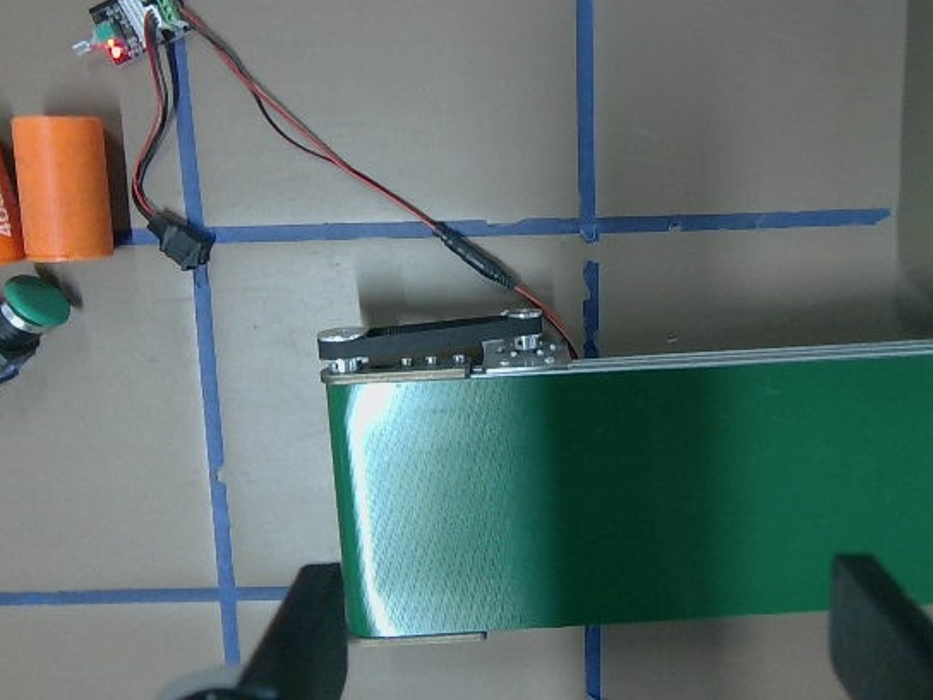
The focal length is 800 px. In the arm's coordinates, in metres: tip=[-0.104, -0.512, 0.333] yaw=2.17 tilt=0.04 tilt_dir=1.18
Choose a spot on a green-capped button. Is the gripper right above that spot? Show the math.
Green-capped button: at (31, 297)
Spot straight below the gripper: (532, 314)
Error right in the picture ~ -0.294 m
Error up in the picture ~ 0.014 m
Picture right, in the arm's axes = (cos(yaw), sin(yaw)) = (cos(2.17), sin(2.17)) = (-0.564, 0.826)
Picture up, in the arm's axes = (-sin(yaw), cos(yaw)) = (-0.826, -0.564)
Move = error right * picture right + error up * picture up = -0.294 * (-0.564, 0.826) + 0.014 * (-0.826, -0.564) = (0.154, -0.251) m
New position = tip + move = (-0.104, -0.512) + (0.154, -0.251) = (0.050, -0.763) m
Length of the move = sqrt(0.154**2 + (-0.251)**2) = 0.294 m
Lined up (within 0.02 m)? 0.294 >= 0.02, so no
